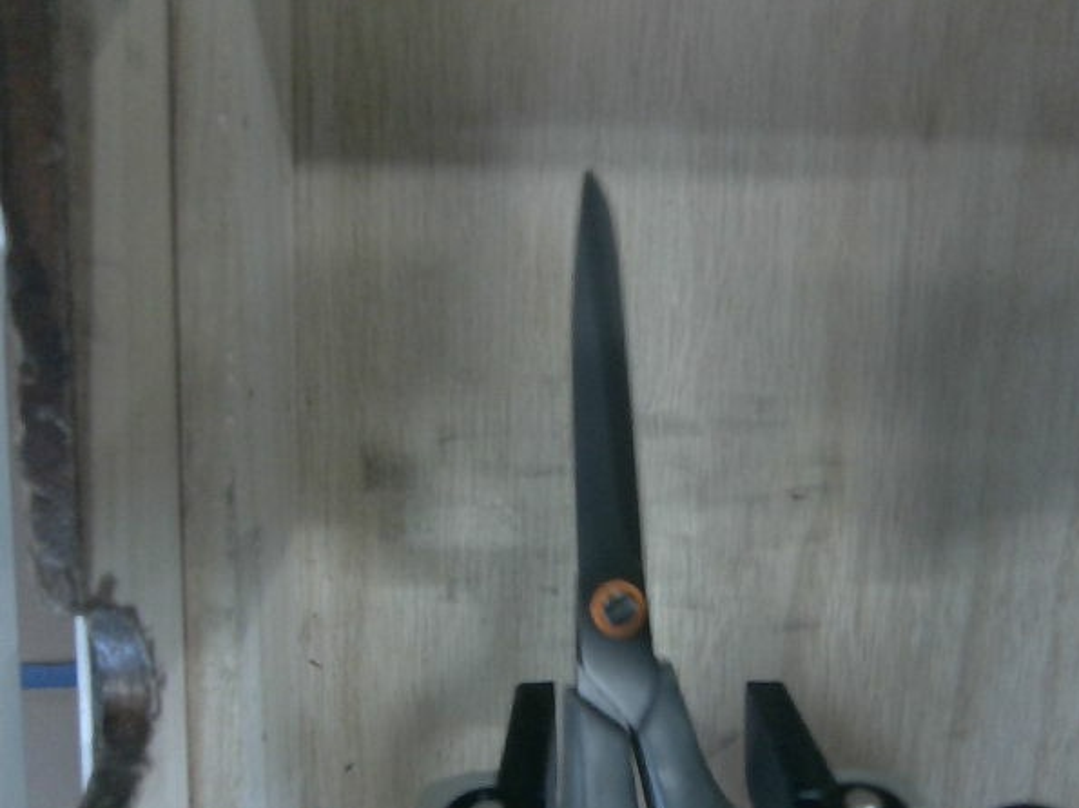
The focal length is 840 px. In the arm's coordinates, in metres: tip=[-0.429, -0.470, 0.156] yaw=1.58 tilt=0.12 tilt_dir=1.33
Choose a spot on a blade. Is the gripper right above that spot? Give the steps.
Blade: pixel (619, 665)
Going straight down, the gripper lands at: (650, 733)
Gap right in the picture ≈ -0.008 m
Gap up in the picture ≈ 0.020 m
Picture right, in the arm's axes = (cos(yaw), sin(yaw)) = (cos(1.58), sin(1.58)) = (-0.009, 1.000)
Picture up, in the arm's axes = (-sin(yaw), cos(yaw)) = (-1.000, -0.009)
Move = gap right × picture right + gap up × picture up = -0.008 × (-0.009, 1.000) + 0.020 × (-1.000, -0.009) = (-0.020, -0.008) m
New position = tip + move = (-0.429, -0.470) + (-0.020, -0.008) = (-0.449, -0.478) m
Distance to move = √((-0.020)² + (-0.008)²) = 0.022 m
Lined up (within 0.02 m)? 0.022 ≥ 0.02, so no
